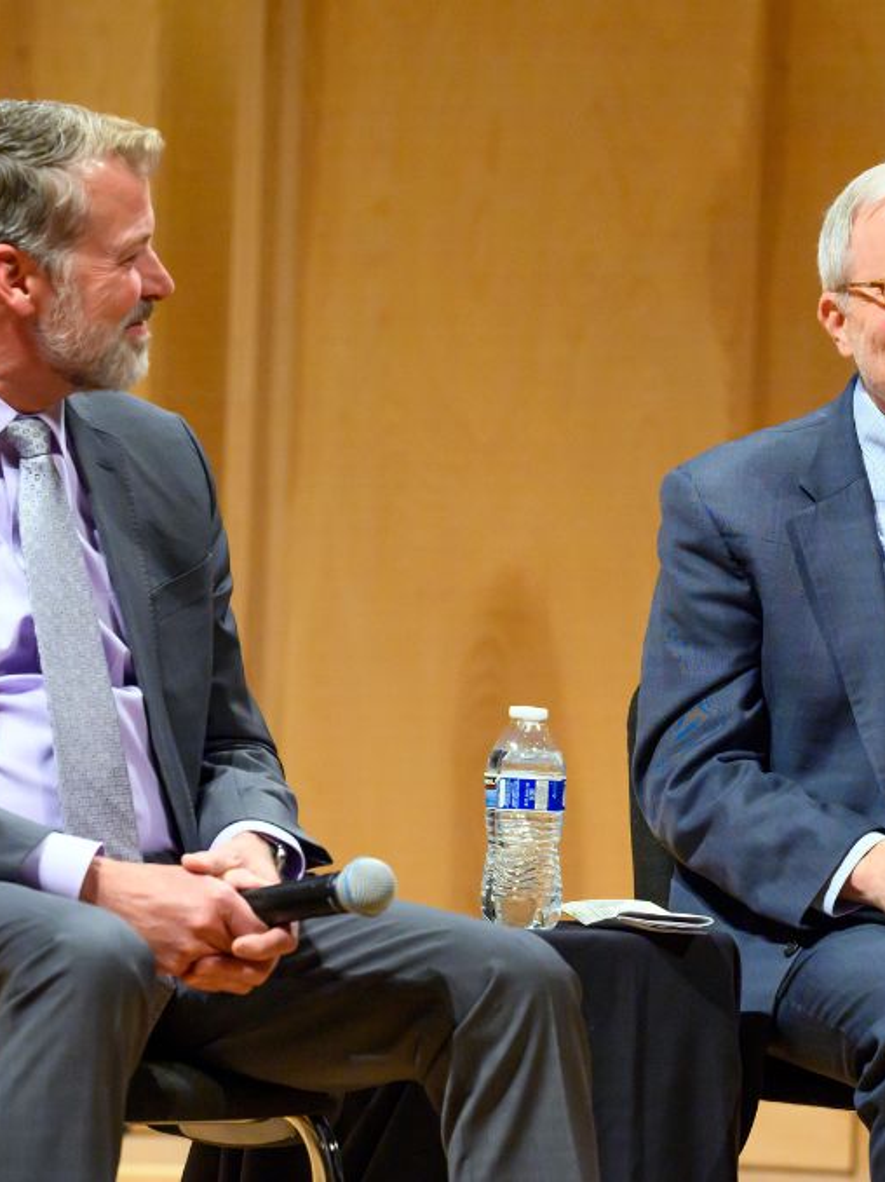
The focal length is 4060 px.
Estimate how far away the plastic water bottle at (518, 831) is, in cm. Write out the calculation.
Opposite edges: (528, 705), (519, 928)
Physical size ≈ 32.9 cm
Size in pixels = √((528 - 519)² + (928 - 705)²) = 223 px
Depth = focal length × physical size / size in pixels = 4060 × 32.9 / 223 = 599.0 cm
